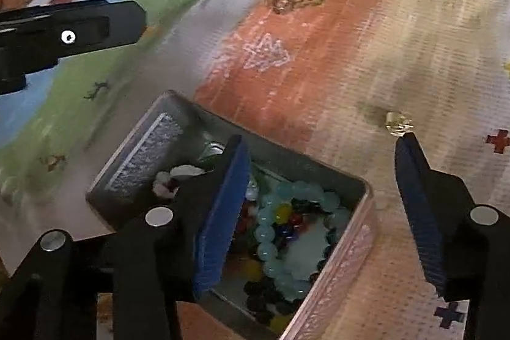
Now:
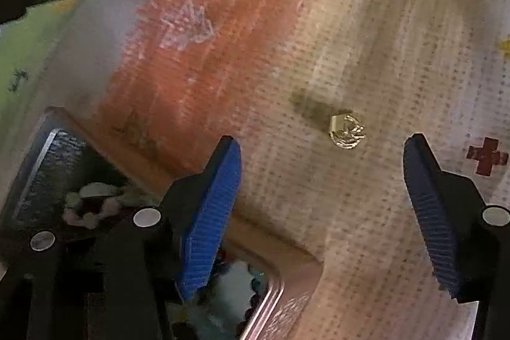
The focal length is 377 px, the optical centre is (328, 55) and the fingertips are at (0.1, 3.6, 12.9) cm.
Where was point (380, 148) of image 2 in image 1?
[422, 137]
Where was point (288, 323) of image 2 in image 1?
[352, 272]
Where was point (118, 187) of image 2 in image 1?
[205, 170]
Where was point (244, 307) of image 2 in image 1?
[317, 259]
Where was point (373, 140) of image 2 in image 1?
[418, 131]
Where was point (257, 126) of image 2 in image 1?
[329, 124]
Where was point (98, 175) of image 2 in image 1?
[191, 159]
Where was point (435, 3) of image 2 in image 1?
[458, 41]
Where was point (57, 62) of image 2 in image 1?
[141, 77]
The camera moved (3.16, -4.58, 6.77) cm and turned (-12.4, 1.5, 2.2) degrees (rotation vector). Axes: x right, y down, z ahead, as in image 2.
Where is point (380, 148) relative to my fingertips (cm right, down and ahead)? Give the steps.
Same point in image 1: (422, 137)
Lens distortion: small
Corrected for the turn = (422, 137) rotated by (12.4, -1.5, -2.2) degrees = (411, 51)
Disparity in y = 51 - 148 = -97 px
Pixels from centre = 51 - 55 = -4 px
Depth = (focal length × move down - pixels from centre × move ahead) / disparity = (377 × (-4.58) - (-4) × 6.77) / (-97) = (-1726.66 - (-27.08)) / (-97) = -1699.58 / (-97) = 17.5 cm
Right of the camera = (x - centre x) × depth / focal length = (380 - 328) × 17.5 / 377 = 2.4 cm
Down from the camera = (y - centre y) × depth / focal length = (148 - 55) × 17.5 / 377 = 4.3 cm
Offset = (right, down, depth) - fingertips = (2.4, 4.3, 17.5) - (0.1, 3.6, 12.9) = (2.3, 0.7, 4.6) cm
Between the fingers? no
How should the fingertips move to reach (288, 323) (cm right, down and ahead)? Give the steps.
Same point in image 1: (352, 272)
Lens distortion: too large to triangulate
Depth by eye ≈ 12.8 cm
Right of the camera ≈ -1.7 cm
Down from the camera ≈ 11.2 cm
Offset = (right, down, depth) - fingertips = (-1.7, 11.2, 12.8) - (0.1, 3.6, 12.9) = (-1.8, 7.6, -0.1) cm
Between the fingers? no
